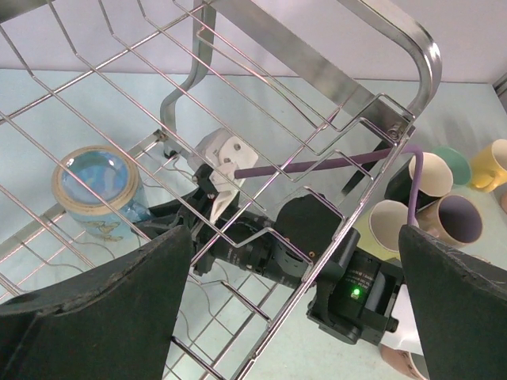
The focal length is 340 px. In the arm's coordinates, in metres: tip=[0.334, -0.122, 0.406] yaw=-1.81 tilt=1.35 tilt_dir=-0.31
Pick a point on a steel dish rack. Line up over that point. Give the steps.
Steel dish rack: pixel (364, 111)
Spot straight below the gripper: (227, 320)
Error right in the picture ~ 0.058 m
Error up in the picture ~ 0.109 m
Picture right, in the arm's axes = (cos(yaw), sin(yaw)) = (cos(-1.81), sin(-1.81)) = (-0.237, -0.972)
Picture up, in the arm's axes = (-sin(yaw), cos(yaw)) = (0.972, -0.237)
Move = error right * picture right + error up * picture up = 0.058 * (-0.237, -0.972) + 0.109 * (0.972, -0.237) = (0.092, -0.082) m
Target = tip + move = (0.334, -0.122) + (0.092, -0.082) = (0.426, -0.204) m
Length of the move = sqrt(0.092**2 + (-0.082)**2) = 0.123 m
Lined up before moving (within 0.02 m)? 0.123 >= 0.02, so no
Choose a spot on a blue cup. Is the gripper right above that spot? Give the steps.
Blue cup: pixel (101, 166)
Spot straight below the gripper: (227, 320)
Error right in the picture ~ -0.161 m
Error up in the picture ~ 0.140 m
Picture right, in the arm's axes = (cos(yaw), sin(yaw)) = (cos(-1.81), sin(-1.81)) = (-0.237, -0.972)
Picture up, in the arm's axes = (-sin(yaw), cos(yaw)) = (0.972, -0.237)
Move = error right * picture right + error up * picture up = -0.161 * (-0.237, -0.972) + 0.140 * (0.972, -0.237) = (0.174, 0.123) m
Target = tip + move = (0.334, -0.122) + (0.174, 0.123) = (0.508, 0.001) m
Length of the move = sqrt(0.174**2 + 0.123**2) = 0.213 m
Lined up (within 0.02 m)? 0.213 >= 0.02, so no
